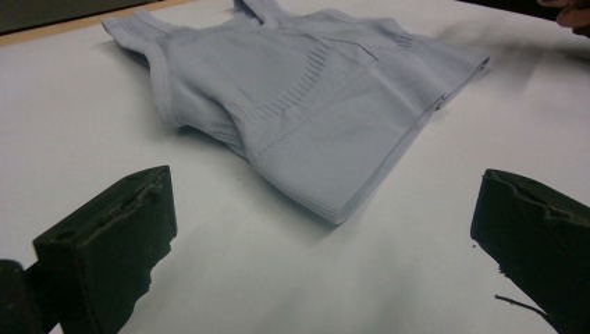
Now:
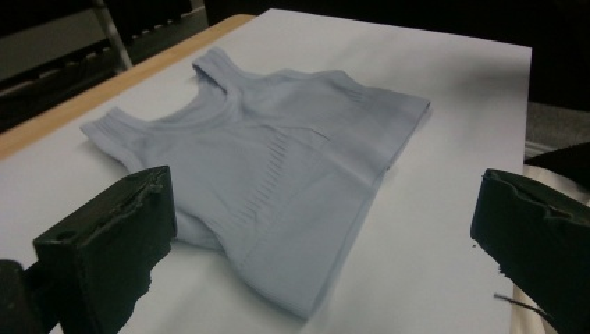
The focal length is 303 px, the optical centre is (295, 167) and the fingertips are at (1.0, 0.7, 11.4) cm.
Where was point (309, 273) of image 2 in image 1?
[340, 179]
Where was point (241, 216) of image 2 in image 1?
[266, 110]
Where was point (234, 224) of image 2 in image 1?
[257, 115]
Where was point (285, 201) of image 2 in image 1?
[320, 106]
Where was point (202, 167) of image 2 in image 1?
[228, 63]
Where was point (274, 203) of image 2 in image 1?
[307, 106]
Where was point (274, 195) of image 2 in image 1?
[308, 98]
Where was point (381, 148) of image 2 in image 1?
[436, 81]
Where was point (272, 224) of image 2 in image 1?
[301, 123]
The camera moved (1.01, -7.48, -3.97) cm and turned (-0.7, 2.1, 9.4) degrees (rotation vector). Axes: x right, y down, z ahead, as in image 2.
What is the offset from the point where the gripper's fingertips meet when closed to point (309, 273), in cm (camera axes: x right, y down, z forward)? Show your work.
Same point in image 1: (340, 179)
Lens distortion: small
Without the rotation = (340, 179) rotated by (0.7, -2.1, -9.4) degrees = (330, 169)
Shift in y = 169 − 273 = -104 px
Pixels from centre = 169 − 167 = 2 px
Depth = (focal length × move down − pixels from centre × move ahead) / shift = (303 × (-7.48) − 2 × (-3.97)) / (-104) = (-2266.44 − (-7.94)) / (-104) = -2258.5 / (-104) = 21.7 cm
Right of the camera = (x − centre x) × depth / focal length = (309 − 295) × 21.7 / 303 = 1.0 cm
Down from the camera = (y − centre y) × depth / focal length = (273 − 167) × 21.7 / 303 = 7.6 cm
Offset = (right, down, depth) − fingertips = (1.0, 7.6, 21.7) − (1.0, 0.7, 11.4) = (0.0, 6.9, 10.3) cm
Would closing now pinch that exact spot? no
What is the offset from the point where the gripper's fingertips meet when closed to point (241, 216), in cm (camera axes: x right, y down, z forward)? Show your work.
Same point in image 1: (266, 110)
Lens distortion: small
Without the rotation = (266, 110) rotated by (0.7, -2.1, -9.4) degrees = (245, 112)
Shift in y = 112 − 216 = -104 px
Pixels from centre = 112 − 167 = -55 px
Depth = (focal length × move down − pixels from centre × move ahead) / shift = (303 × (-7.48) − (-55) × (-3.97)) / (-104) = (-2266.44 − 218.35) / (-104) = -2484.79 / (-104) = 23.9 cm
Right of the camera = (x − centre x) × depth / focal length = (241 − 295) × 23.9 / 303 = -4.3 cm
Down from the camera = (y − centre y) × depth / focal length = (216 − 167) × 23.9 / 303 = 3.9 cm
Offset = (right, down, depth) − fingertips = (-4.3, 3.9, 23.9) − (1.0, 0.7, 11.4) = (-5.3, 3.2, 12.5) cm
Would closing now pinch that exact spot? no
